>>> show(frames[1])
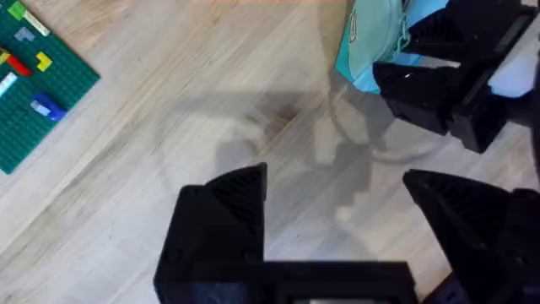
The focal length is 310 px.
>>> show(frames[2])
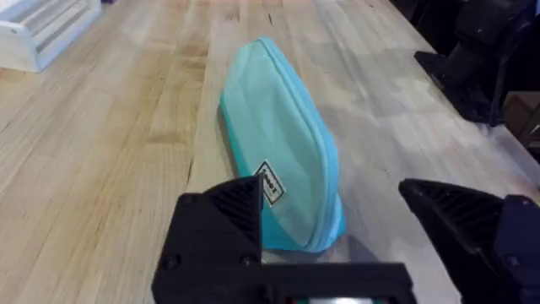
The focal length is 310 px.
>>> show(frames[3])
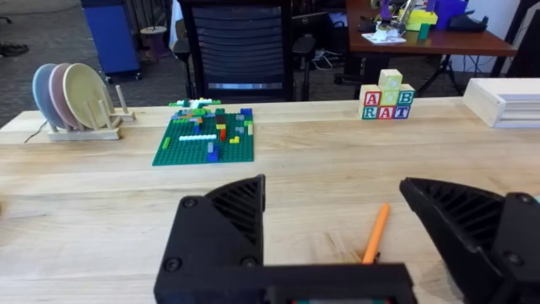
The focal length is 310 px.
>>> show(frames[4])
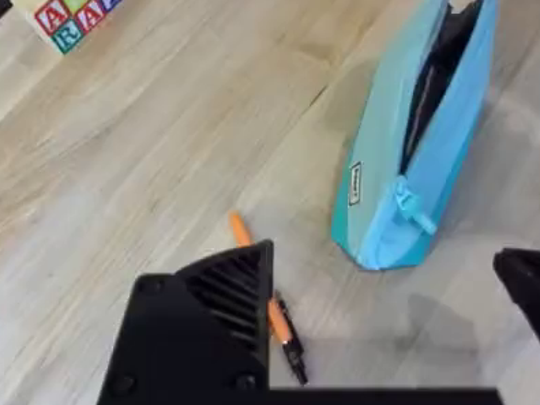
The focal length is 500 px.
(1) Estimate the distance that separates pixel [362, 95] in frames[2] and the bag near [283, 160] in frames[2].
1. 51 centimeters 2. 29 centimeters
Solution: 2
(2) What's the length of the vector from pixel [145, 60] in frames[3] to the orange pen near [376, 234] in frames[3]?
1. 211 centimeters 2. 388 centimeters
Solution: 2
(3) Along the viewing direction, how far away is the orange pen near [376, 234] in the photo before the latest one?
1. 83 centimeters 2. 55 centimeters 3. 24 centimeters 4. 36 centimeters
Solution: 4
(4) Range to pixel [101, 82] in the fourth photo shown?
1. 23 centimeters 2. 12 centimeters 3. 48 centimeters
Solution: 3
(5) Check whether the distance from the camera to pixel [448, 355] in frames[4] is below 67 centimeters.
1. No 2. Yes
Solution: 2
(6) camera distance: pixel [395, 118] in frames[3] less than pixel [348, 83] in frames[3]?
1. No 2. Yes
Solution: 2
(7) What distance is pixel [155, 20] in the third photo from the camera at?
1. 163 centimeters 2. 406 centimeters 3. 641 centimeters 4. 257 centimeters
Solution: 2
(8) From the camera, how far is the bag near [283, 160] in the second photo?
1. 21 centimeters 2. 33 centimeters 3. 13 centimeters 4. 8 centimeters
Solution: 1
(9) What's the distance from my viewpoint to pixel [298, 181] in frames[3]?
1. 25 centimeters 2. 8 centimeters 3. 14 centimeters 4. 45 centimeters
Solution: 4
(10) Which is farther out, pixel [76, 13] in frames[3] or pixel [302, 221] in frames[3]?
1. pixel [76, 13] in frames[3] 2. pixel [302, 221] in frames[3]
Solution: 1
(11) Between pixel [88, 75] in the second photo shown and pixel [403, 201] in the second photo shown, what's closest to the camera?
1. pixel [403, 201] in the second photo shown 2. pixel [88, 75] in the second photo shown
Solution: 1
